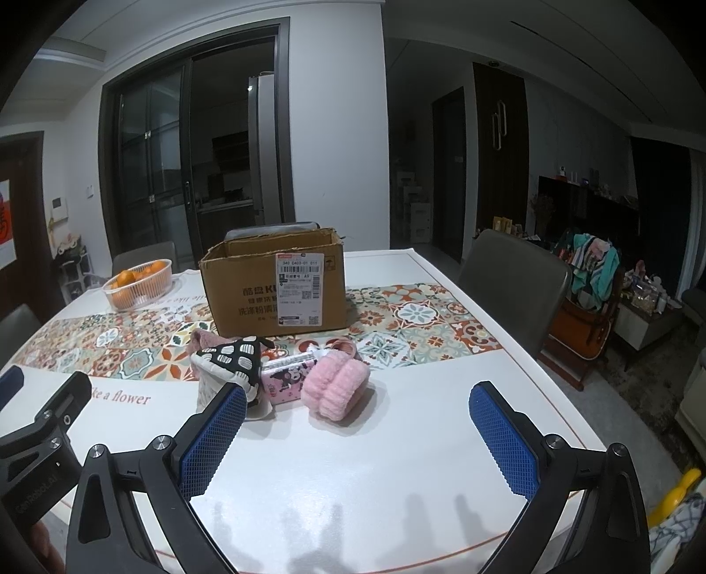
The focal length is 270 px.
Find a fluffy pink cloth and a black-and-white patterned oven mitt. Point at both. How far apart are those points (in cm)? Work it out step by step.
Fluffy pink cloth: at (334, 385), depth: about 27.9 cm
Black-and-white patterned oven mitt: at (234, 361), depth: about 27.1 cm
Gap across the image: about 11.3 cm
Depth gap = 27.9 - 27.1 = 0.8 cm
Straight-line distance = sqrt(gap across the image^2 + depth gap^2) = sqrt(11.3^2 + 0.8^2) = 11.3 cm
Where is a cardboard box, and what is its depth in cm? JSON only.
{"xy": [251, 300], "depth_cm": 41.5}
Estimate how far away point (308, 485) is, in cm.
22.0
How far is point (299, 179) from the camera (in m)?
1.487
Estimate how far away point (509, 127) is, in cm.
202.1
